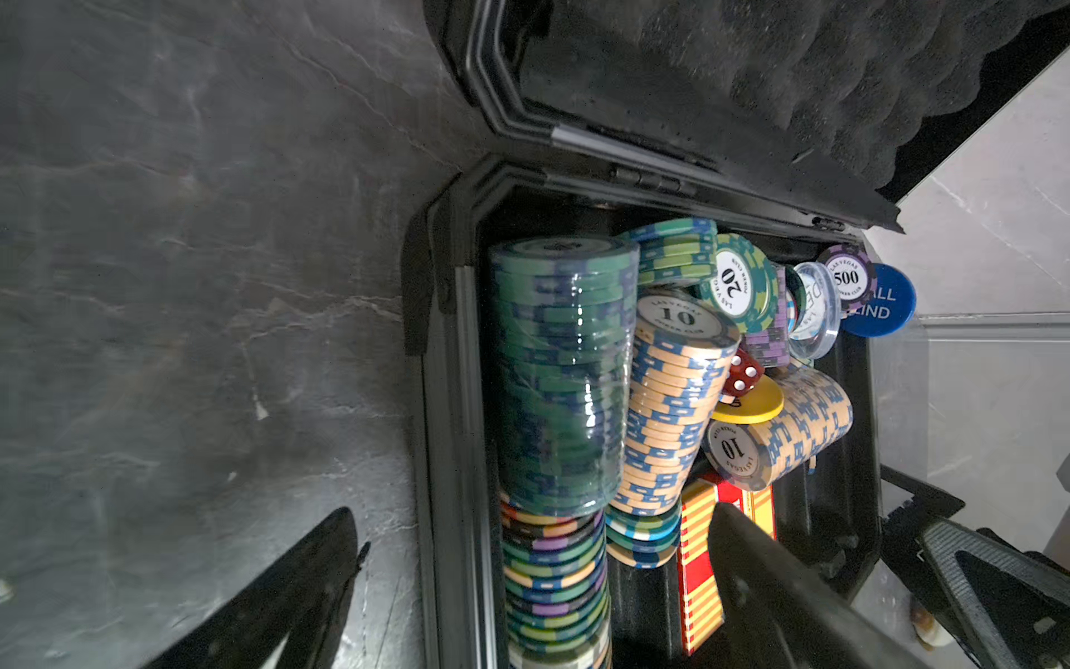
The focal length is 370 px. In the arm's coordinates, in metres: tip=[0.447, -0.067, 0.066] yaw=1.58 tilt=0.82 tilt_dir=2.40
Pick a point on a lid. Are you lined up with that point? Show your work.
Lid: at (603, 103)
Where the gripper would land if lowered straight down: (508, 519)
Gap right in the picture ≈ 0.012 m
Gap up in the picture ≈ 0.105 m
Picture right, in the arm's axes = (cos(yaw), sin(yaw)) = (cos(1.58), sin(1.58)) = (-0.009, 1.000)
Picture up, in the arm's axes = (-sin(yaw), cos(yaw)) = (-1.000, -0.009)
Move = gap right × picture right + gap up × picture up = 0.012 × (-0.009, 1.000) + 0.105 × (-1.000, -0.009) = (-0.105, 0.011) m
New position = tip + move = (0.447, -0.067) + (-0.105, 0.011) = (0.342, -0.056) m
Distance to move = √((-0.105)² + 0.011²) = 0.106 m
Lined up (within 0.02 m)? 0.106 ≥ 0.02, so no
